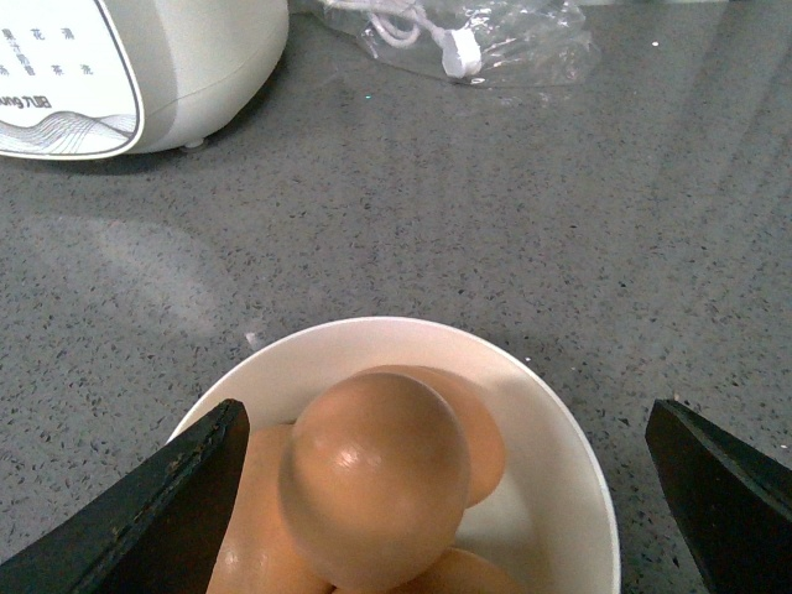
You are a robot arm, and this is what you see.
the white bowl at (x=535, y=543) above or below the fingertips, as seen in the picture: Below
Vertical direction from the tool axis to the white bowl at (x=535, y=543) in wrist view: Down
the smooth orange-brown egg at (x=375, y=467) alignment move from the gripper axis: 1.2 centimeters left, 0.1 centimeters down
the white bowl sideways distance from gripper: 3.2 centimeters right
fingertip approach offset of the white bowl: 1.3 centimeters
